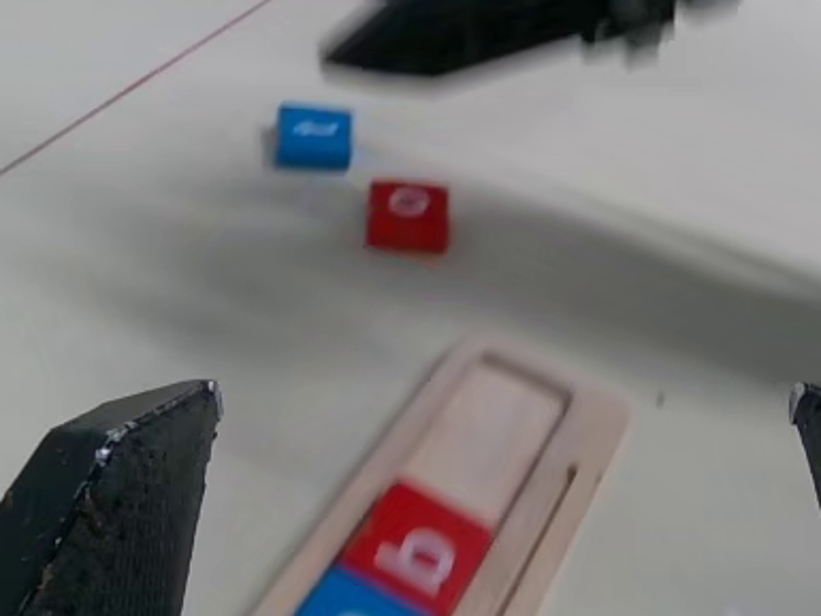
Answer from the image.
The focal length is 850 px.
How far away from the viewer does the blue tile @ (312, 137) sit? 0.327 m
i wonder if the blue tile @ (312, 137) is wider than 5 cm no
